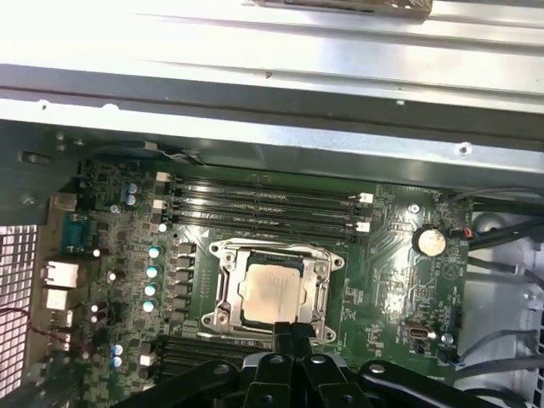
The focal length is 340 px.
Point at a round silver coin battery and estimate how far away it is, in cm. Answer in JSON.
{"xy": [430, 242], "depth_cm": 24.8}
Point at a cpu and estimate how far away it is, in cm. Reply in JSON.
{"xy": [273, 293], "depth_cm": 25.1}
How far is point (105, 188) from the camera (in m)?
0.267
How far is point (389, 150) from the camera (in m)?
0.108
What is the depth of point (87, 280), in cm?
25.3
